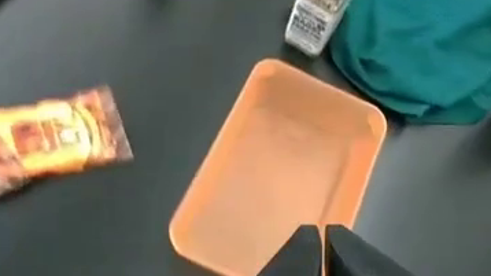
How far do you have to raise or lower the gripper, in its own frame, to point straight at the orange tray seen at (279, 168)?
down: 3.4in
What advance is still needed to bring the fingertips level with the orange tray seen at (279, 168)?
11.3in
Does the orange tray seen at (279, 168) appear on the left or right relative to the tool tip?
left
